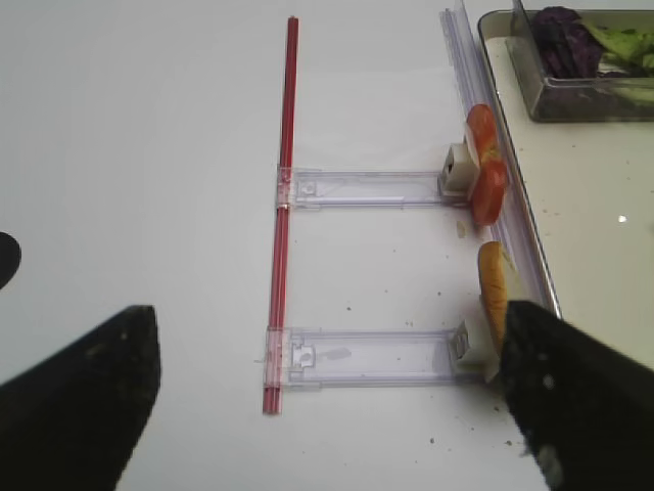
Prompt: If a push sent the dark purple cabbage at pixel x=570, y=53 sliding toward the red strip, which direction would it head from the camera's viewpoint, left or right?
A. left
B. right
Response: A

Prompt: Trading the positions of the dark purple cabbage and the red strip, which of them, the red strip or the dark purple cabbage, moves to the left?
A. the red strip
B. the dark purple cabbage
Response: B

